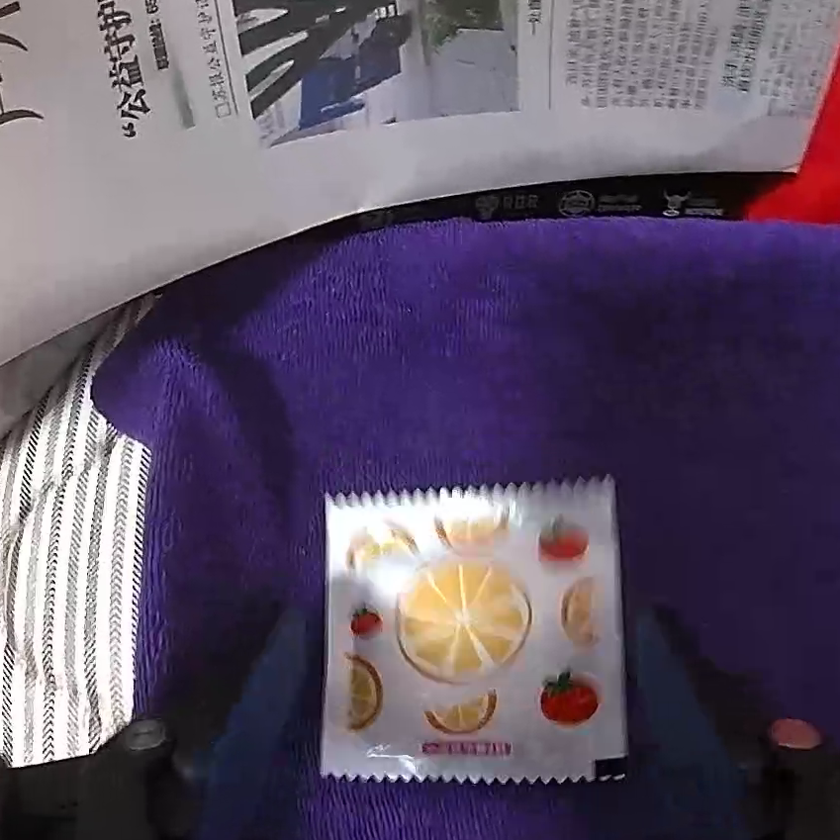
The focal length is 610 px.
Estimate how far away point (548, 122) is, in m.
0.129
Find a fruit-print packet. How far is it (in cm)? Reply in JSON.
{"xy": [475, 606], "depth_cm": 13.2}
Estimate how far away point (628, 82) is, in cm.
12.3
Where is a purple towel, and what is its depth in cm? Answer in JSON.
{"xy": [821, 517], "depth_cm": 14.4}
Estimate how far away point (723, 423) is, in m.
0.155
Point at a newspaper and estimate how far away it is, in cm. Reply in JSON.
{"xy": [90, 35], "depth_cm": 8.1}
